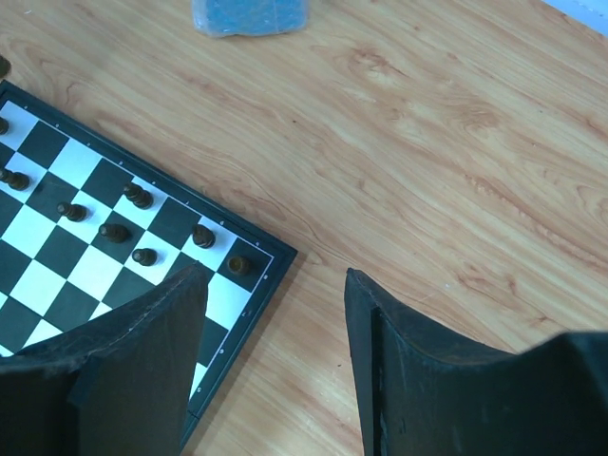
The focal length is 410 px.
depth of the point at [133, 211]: 13.8 inches
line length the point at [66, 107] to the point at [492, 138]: 16.2 inches
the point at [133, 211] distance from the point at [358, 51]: 10.3 inches
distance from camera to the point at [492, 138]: 15.4 inches
